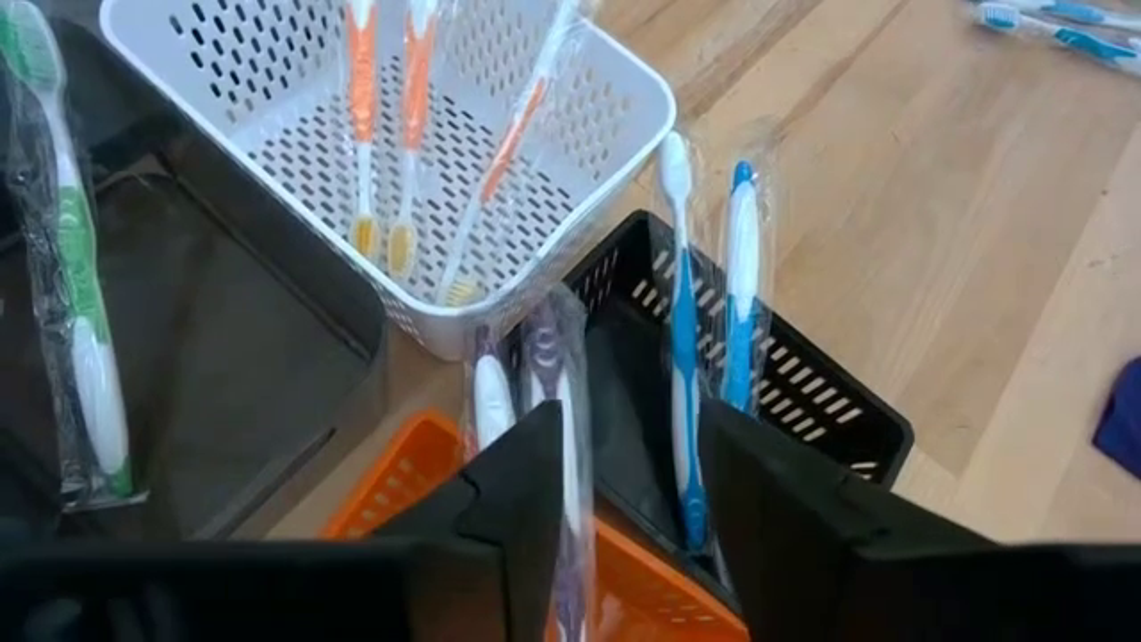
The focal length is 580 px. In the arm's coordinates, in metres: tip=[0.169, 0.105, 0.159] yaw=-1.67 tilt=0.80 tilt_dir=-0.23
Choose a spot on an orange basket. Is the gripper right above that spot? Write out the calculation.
Orange basket: pixel (384, 471)
Going straight down, the gripper lands at: (547, 516)
Error right in the image ≈ -0.064 m
Error up in the image ≈ 0.009 m
Image right, in the arm's axes = (cos(yaw), sin(yaw)) = (cos(-1.67), sin(-1.67)) = (-0.099, -0.995)
Image up, in the arm's axes = (-sin(yaw), cos(yaw)) = (0.995, -0.099)
Move = error right × image right + error up × image up = -0.064 × (-0.099, -0.995) + 0.009 × (0.995, -0.099) = (0.015, 0.063) m
Target = tip + move = (0.169, 0.105) + (0.015, 0.063) = (0.184, 0.168) m
Length of the move = √(0.015² + 0.063²) = 0.065 m
Lined up (within 0.02 m)? 0.065 ≥ 0.02, so no
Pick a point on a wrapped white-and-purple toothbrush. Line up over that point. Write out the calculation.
Wrapped white-and-purple toothbrush: pixel (555, 382)
Going straight down, the gripper lands at: (547, 516)
Error right in the image ≈ -0.006 m
Error up in the image ≈ 0.036 m
Image right, in the arm's axes = (cos(yaw), sin(yaw)) = (cos(-1.67), sin(-1.67)) = (-0.099, -0.995)
Image up, in the arm's axes = (-sin(yaw), cos(yaw)) = (0.995, -0.099)
Move = error right × image right + error up × image up = -0.006 × (-0.099, -0.995) + 0.036 × (0.995, -0.099) = (0.036, 0.002) m
Target = tip + move = (0.169, 0.105) + (0.036, 0.002) = (0.205, 0.107) m
Length of the move = √(0.036² + 0.002²) = 0.036 m
Lined up to begin with (within 0.02 m)? 0.036 ≥ 0.02, so no
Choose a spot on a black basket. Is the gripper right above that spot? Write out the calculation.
Black basket: pixel (838, 402)
Going straight down, the gripper lands at: (547, 516)
Error right in the image ≈ 0.124 m
Error up in the image ≈ 0.046 m
Image right, in the arm's axes = (cos(yaw), sin(yaw)) = (cos(-1.67), sin(-1.67)) = (-0.099, -0.995)
Image up, in the arm's axes = (-sin(yaw), cos(yaw)) = (0.995, -0.099)
Move = error right × image right + error up × image up = 0.124 × (-0.099, -0.995) + 0.046 × (0.995, -0.099) = (0.033, -0.128) m
Target = tip + move = (0.169, 0.105) + (0.033, -0.128) = (0.202, -0.023) m
Length of the move = √(0.033² + (-0.128)²) = 0.132 m
Lined up (within 0.02 m)? 0.132 ≥ 0.02, so no
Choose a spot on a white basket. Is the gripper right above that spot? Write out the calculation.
White basket: pixel (216, 90)
Going straight down, the gripper lands at: (547, 516)
Error right in the image ≈ -0.167 m
Error up in the image ≈ 0.186 m
Image right, in the arm's axes = (cos(yaw), sin(yaw)) = (cos(-1.67), sin(-1.67)) = (-0.099, -0.995)
Image up, in the arm's axes = (-sin(yaw), cos(yaw)) = (0.995, -0.099)
Move = error right × image right + error up × image up = -0.167 × (-0.099, -0.995) + 0.186 × (0.995, -0.099) = (0.202, 0.148) m
Target = tip + move = (0.169, 0.105) + (0.202, 0.148) = (0.371, 0.253) m
Length of the move = √(0.202² + 0.148²) = 0.250 m
Lined up (within 0.02 m)? 0.250 ≥ 0.02, so no
